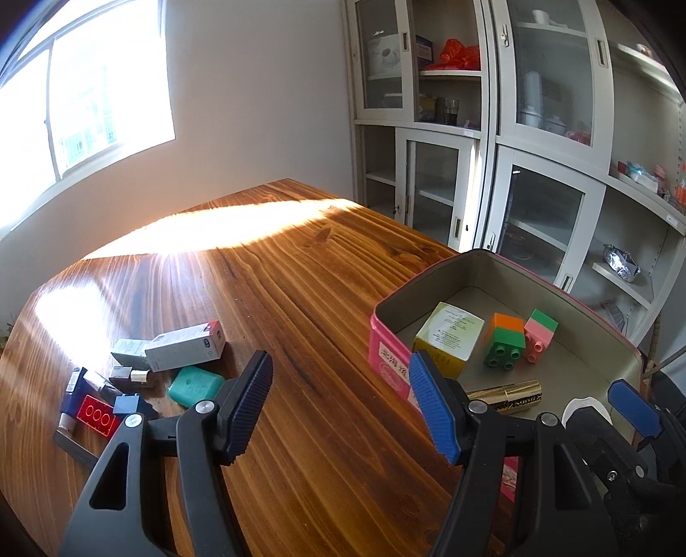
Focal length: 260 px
Compute the norm of the vector from the wooden table at 300,300 to the small blue block at 127,405. (in inches) 8.6
How far into the scene is the pink tin at 386,356, counting from the camera, in inches? 7.4
Depth of the wooden table at 300,300 from the viewer, in inches? 11.8
The pink tin at 386,356 is how far from the teal case at 195,386, in inches? 6.3
distance from camera to the teal case at 195,386, in inches? 7.4
Camera distance of the point at 541,249, in inches? 33.2
What's the z-distance of the white carton at 187,345 from the camera, in inches? 7.9
Can you see whether the small blue block at 127,405 or the point at 529,336 is farther from the camera? point at 529,336
